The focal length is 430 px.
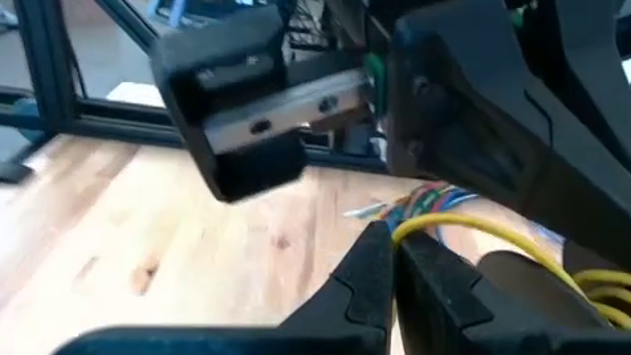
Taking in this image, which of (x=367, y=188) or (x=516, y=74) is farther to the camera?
(x=367, y=188)

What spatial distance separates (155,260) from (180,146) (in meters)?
0.189

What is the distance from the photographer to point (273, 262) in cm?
39.0

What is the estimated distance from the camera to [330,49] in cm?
12.4

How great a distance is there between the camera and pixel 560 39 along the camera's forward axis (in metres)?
0.095

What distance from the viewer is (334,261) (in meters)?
0.399

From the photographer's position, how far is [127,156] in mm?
507

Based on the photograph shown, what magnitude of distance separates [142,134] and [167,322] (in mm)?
275

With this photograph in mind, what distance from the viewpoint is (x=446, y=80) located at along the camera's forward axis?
0.331 ft

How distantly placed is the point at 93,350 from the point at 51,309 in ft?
1.145

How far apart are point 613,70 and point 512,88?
2.3cm

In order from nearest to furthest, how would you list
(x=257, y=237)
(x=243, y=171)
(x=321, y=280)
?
1. (x=243, y=171)
2. (x=321, y=280)
3. (x=257, y=237)

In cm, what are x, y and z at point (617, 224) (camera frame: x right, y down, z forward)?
(6.0, 0.9, 8.0)

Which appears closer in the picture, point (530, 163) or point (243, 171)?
point (530, 163)

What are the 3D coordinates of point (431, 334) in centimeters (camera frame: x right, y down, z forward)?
(2.0, 2.7, 7.2)

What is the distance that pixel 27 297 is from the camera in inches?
13.19

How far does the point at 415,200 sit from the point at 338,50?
1.212ft

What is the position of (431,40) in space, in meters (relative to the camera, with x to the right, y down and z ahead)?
(0.026, -0.031, 0.095)

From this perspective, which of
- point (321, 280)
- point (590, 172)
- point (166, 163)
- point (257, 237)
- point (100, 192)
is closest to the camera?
point (590, 172)

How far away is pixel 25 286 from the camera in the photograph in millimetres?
343

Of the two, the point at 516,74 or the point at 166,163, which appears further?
the point at 166,163

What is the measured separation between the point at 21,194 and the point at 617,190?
489 mm

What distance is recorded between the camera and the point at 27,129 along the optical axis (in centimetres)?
52.9
